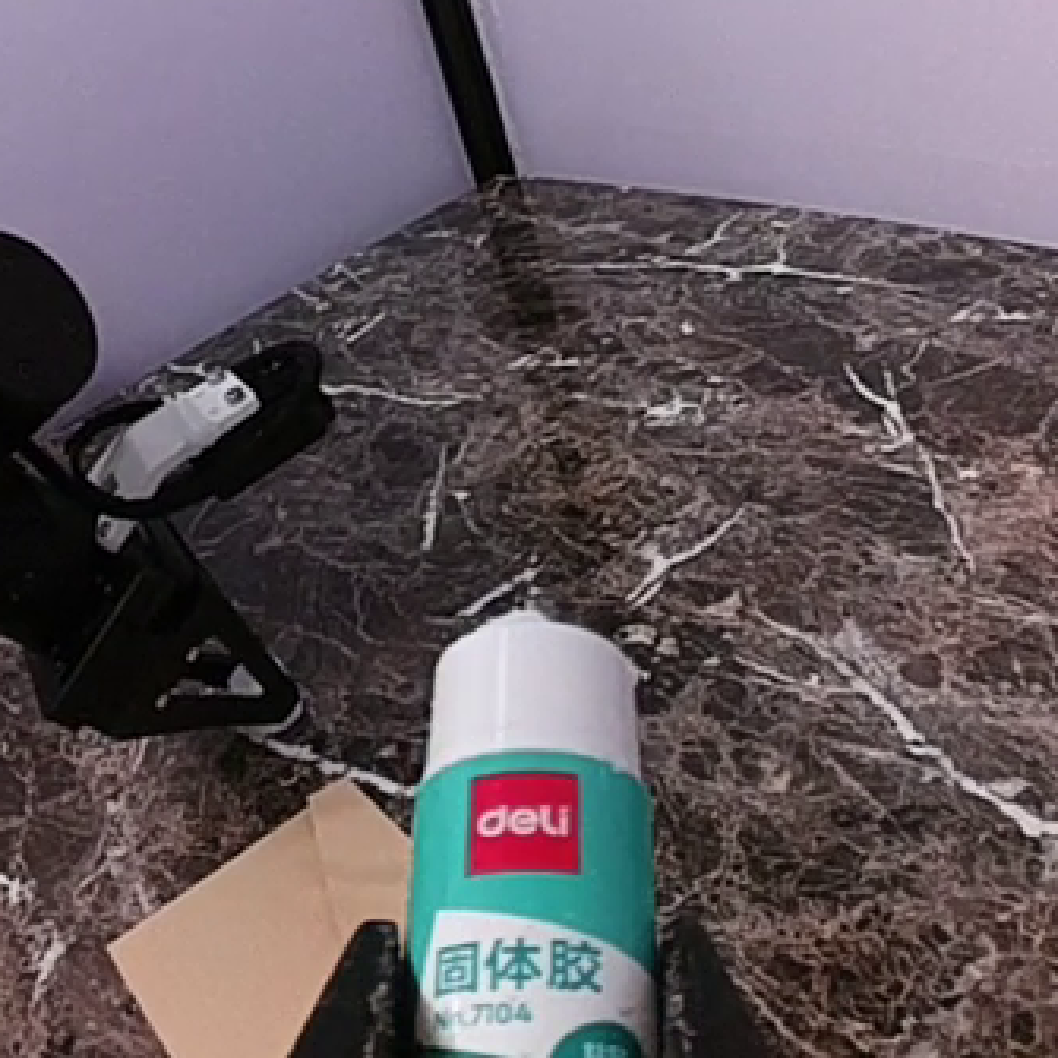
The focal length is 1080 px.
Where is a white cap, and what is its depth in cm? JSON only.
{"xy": [529, 683], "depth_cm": 10.1}
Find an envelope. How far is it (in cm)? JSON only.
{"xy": [225, 967], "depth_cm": 31.5}
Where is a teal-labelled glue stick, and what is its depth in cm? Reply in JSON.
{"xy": [535, 926], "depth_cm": 8.1}
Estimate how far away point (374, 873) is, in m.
0.34
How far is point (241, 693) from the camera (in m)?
0.40
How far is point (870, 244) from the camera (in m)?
0.65
